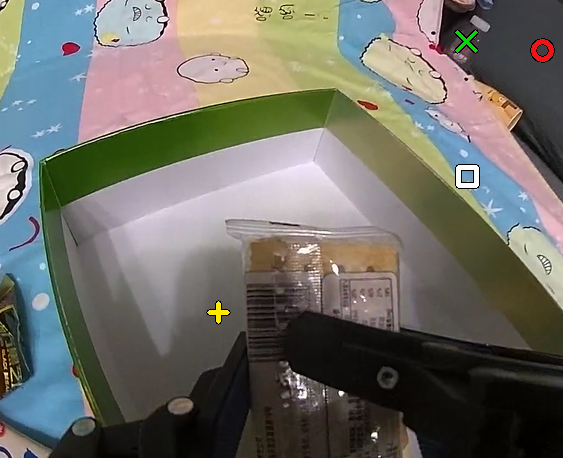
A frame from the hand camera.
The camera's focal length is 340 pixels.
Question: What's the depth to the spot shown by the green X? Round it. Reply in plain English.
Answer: About 20 inches.

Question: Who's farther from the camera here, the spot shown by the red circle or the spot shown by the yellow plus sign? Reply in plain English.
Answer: I'd go with the spot shown by the red circle.

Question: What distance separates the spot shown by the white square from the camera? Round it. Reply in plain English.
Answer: Around 13 inches.

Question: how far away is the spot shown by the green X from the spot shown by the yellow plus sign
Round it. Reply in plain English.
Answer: 26 inches

